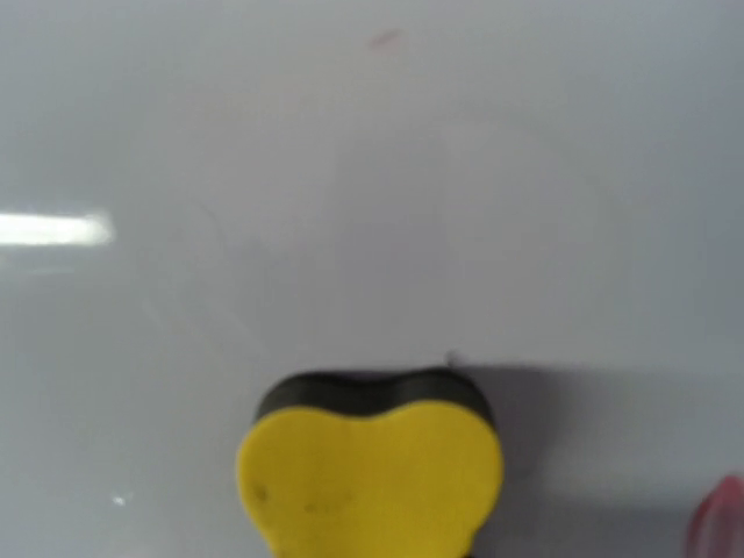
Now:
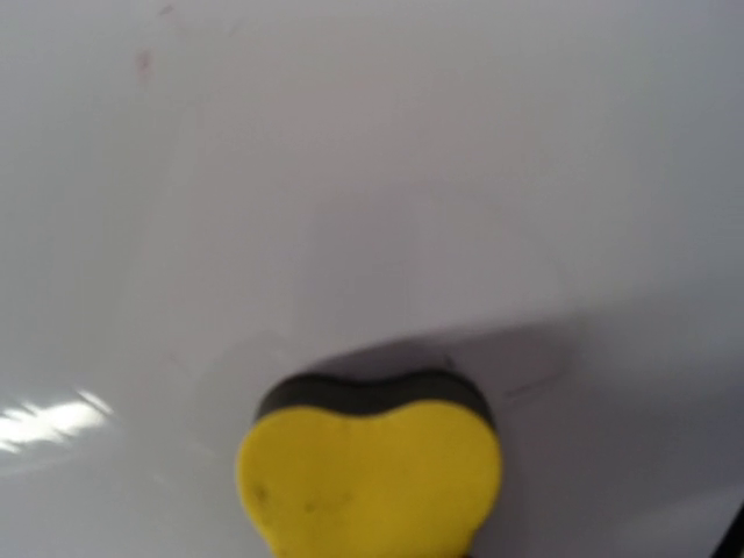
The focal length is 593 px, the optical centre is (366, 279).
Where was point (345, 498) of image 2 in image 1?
moved
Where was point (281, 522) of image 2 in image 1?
moved
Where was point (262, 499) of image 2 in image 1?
moved
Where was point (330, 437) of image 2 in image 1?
moved
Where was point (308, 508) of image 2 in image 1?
moved
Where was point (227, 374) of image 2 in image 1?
[681, 226]
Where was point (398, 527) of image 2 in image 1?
moved
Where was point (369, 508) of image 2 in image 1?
moved
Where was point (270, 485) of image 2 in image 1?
moved
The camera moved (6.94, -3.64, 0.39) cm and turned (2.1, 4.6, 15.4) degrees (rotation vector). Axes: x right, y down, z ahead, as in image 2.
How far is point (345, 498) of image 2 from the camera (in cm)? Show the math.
Same point in image 1: it moved, so can't triangulate
Depth by eye ≈ 7.6 cm
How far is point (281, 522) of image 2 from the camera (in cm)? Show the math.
Same point in image 1: it moved, so can't triangulate
Depth by eye ≈ 7.6 cm
